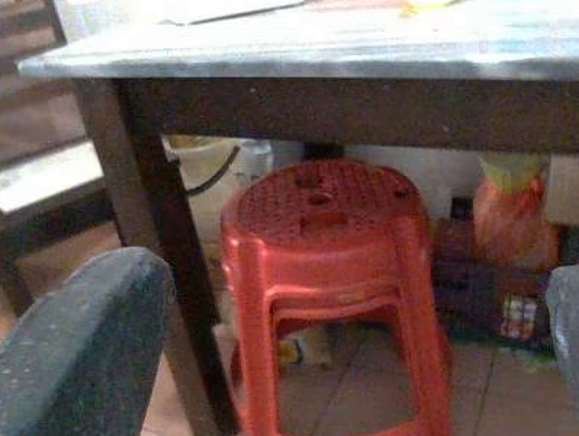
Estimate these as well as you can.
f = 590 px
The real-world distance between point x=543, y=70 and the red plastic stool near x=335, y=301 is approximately 41 centimeters.
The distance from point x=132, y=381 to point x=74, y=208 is 106 centimeters.
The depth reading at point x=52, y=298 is 8 centimeters.
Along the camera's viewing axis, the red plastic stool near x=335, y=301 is 76 centimeters out.
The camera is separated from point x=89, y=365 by 7 centimeters.
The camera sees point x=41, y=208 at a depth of 107 centimeters.
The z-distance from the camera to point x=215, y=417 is 101 centimeters.
